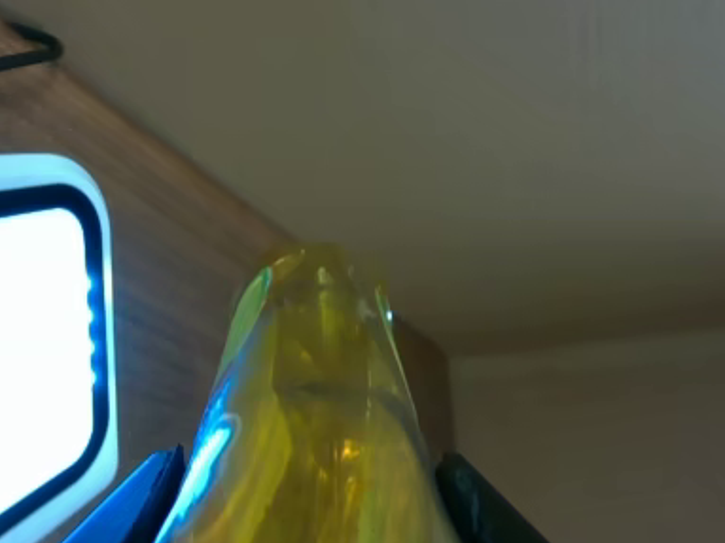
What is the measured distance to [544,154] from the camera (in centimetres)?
35.6

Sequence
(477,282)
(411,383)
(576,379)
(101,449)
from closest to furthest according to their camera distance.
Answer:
(101,449), (477,282), (411,383), (576,379)

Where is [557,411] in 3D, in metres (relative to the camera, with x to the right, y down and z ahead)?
(0.225, 0.162, 0.739)

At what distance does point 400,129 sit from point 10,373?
236mm

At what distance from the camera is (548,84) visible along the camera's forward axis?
29.8cm

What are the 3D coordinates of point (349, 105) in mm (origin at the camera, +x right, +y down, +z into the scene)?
(-7, -84, 308)

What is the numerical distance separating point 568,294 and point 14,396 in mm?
514

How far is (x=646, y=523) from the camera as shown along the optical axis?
68.6 cm

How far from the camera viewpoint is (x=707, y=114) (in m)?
0.323

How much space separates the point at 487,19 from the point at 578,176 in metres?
0.153

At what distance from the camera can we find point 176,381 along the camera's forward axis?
12.53 inches

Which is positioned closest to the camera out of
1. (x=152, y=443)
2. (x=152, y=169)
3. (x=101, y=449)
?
(x=101, y=449)

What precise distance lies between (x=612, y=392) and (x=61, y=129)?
0.648 meters

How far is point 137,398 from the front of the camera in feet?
0.950

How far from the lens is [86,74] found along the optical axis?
27.8 cm

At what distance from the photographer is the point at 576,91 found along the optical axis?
11.94 inches

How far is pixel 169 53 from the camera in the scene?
0.268 meters

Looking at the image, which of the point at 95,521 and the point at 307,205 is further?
the point at 307,205

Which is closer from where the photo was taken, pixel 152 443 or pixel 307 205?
pixel 152 443

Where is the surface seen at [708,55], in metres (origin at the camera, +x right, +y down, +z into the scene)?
(0.153, -0.096, 0.282)

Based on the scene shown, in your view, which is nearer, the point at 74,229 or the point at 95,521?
the point at 95,521

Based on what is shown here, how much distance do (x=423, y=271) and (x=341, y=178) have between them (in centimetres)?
16.9

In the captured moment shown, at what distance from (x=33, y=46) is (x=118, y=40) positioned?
0.128ft
